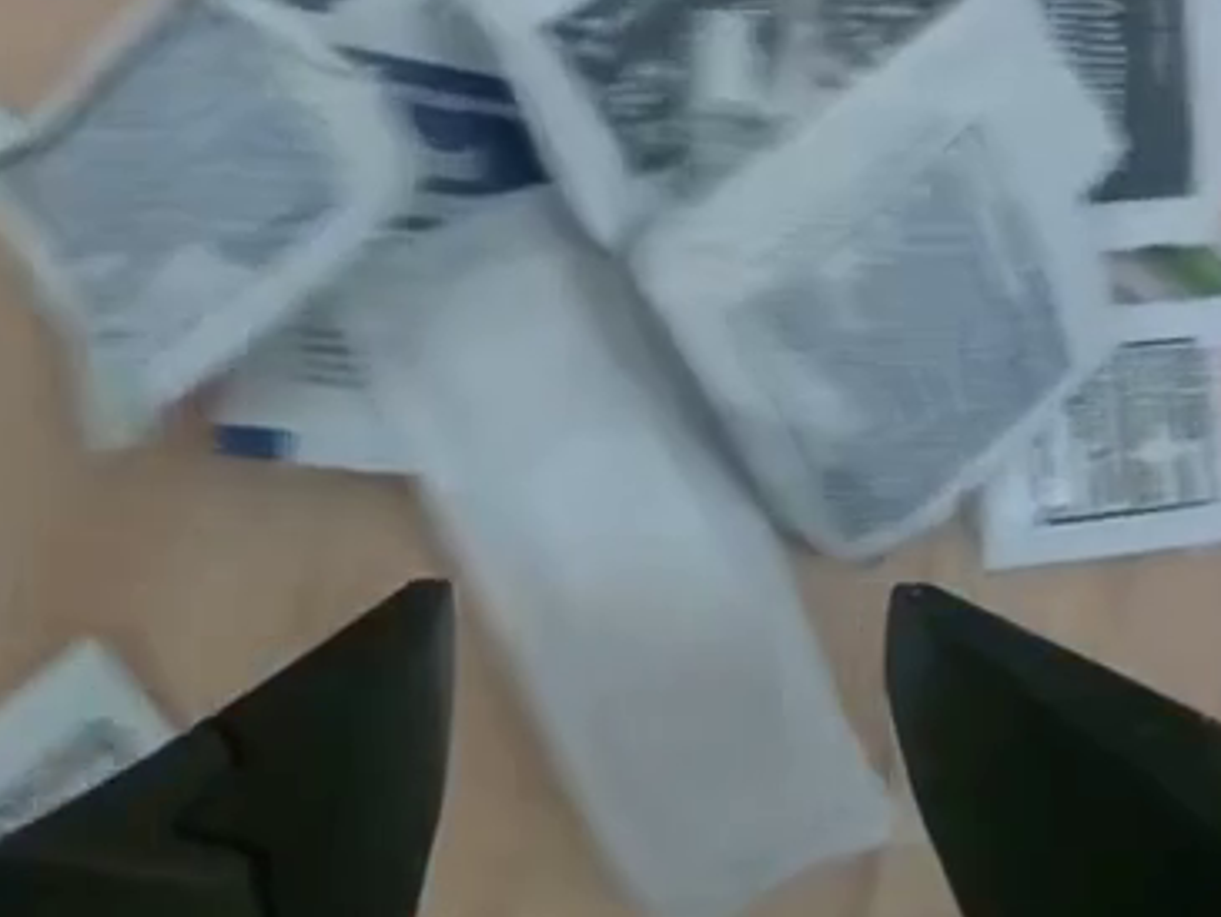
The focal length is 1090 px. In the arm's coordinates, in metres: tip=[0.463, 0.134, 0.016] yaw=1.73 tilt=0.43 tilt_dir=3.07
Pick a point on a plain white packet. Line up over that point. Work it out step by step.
Plain white packet: pixel (617, 550)
Where the gripper would land: (642, 604)
Offset right in the image ≈ -0.004 m
Offset up in the image ≈ 0.007 m
Image right, in the arm's axes = (cos(yaw), sin(yaw)) = (cos(1.73), sin(1.73)) = (-0.159, 0.987)
Image up, in the arm's axes = (-sin(yaw), cos(yaw)) = (-0.987, -0.159)
Move = offset right × image right + offset up × image up = -0.004 × (-0.159, 0.987) + 0.007 × (-0.987, -0.159) = (-0.006, -0.005) m
Target = tip + move = (0.463, 0.134) + (-0.006, -0.005) = (0.457, 0.129) m
Distance to move = √((-0.006)² + (-0.005)²) = 0.008 m
Already lined up (within 0.02 m)? 0.008 < 0.02, so yes
